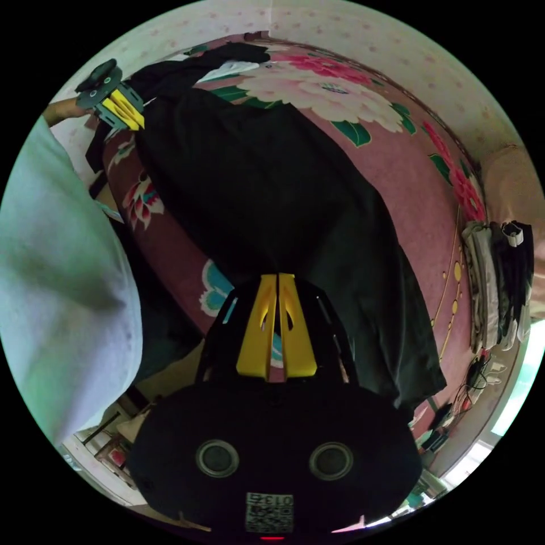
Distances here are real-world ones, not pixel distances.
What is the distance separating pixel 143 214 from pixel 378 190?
539 millimetres

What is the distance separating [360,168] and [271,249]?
29.6 centimetres

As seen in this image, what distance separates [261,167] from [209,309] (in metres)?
0.277

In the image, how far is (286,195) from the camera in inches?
10.36

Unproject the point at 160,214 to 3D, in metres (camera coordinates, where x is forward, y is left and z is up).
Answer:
(0.276, 0.231, 0.129)

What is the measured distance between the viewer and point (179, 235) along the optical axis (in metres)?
0.275

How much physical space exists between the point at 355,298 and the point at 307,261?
113mm

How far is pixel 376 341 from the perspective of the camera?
0.881 ft

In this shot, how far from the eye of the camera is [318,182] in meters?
0.267

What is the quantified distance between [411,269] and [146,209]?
61.3 centimetres

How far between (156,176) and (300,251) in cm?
34.9

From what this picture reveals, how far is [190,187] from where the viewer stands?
25.4cm

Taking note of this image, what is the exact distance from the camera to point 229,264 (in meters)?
0.265

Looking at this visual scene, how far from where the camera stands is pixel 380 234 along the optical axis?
0.272 m

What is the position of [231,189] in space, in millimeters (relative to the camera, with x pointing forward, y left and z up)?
(255, 69, 153)

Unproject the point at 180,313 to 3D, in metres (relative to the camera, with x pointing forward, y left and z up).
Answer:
(0.273, 0.173, -0.071)

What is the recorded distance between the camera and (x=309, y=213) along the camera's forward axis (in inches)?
10.45

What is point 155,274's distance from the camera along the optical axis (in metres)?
0.274
